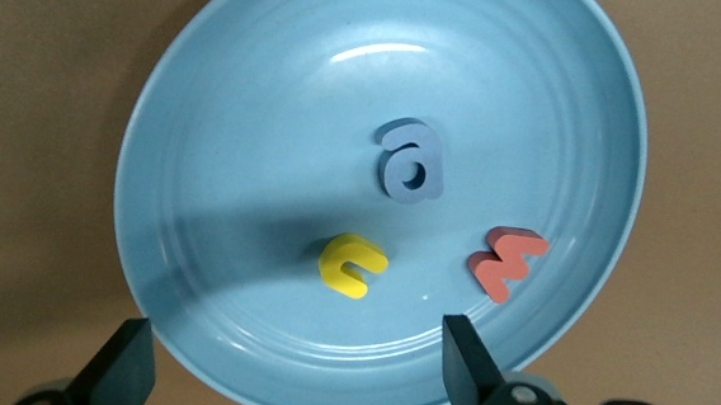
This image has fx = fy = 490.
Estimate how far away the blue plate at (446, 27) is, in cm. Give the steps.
Real size: about 19.1 cm
Edge pixels: (136, 299), (622, 44)
Size in pixels = sqrt((622 - 136)^2 + (299 - 44)^2) = 549 px
Depth = focal length * real size / size in pixels = 490 * 19.1 / 549 = 17.0 cm
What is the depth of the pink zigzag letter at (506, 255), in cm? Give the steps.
Real size: about 3.0 cm
Edge pixels: (482, 284), (527, 230)
Size in pixels = sqrt((527 - 482)^2 + (284 - 230)^2) = 70 px
Depth = focal length * real size / size in pixels = 490 * 3.0 / 70 = 21.0 cm
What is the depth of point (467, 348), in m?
0.126
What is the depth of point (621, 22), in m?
0.197
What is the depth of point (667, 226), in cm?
23.6
